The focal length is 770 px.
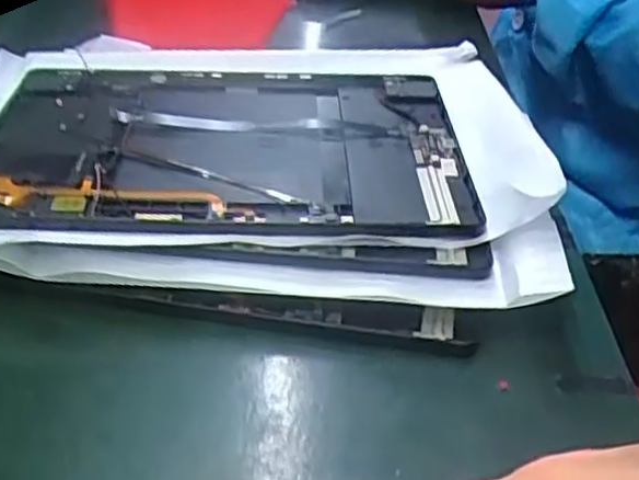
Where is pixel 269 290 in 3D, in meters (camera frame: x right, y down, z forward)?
(-0.021, 0.021, 0.321)

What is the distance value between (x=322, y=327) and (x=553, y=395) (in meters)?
0.096

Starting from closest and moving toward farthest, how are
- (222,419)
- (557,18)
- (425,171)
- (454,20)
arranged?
(222,419) < (425,171) < (557,18) < (454,20)

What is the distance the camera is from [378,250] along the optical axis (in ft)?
1.083

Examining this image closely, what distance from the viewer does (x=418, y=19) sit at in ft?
2.436

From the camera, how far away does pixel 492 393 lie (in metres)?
0.305

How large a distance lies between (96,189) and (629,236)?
51.0cm

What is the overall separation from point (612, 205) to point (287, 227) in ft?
1.433

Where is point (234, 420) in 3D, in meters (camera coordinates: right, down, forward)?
(-0.032, 0.067, 0.288)

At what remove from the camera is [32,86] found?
0.422m

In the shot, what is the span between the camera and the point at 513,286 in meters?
0.316

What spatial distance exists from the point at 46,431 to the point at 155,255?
8.1 cm

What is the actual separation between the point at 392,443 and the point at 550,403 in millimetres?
68

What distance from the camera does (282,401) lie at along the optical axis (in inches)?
11.53

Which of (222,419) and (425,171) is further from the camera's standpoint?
(425,171)

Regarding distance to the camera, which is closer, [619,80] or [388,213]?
[388,213]

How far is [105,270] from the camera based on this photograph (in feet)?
1.053

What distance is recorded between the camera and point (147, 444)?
0.901ft

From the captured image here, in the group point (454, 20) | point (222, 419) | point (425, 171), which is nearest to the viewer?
point (222, 419)

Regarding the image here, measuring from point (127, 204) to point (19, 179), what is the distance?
0.191ft

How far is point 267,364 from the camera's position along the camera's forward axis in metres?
0.307

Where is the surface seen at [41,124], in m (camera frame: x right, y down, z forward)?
(-0.142, -0.059, 0.392)

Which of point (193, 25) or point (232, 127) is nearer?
point (232, 127)
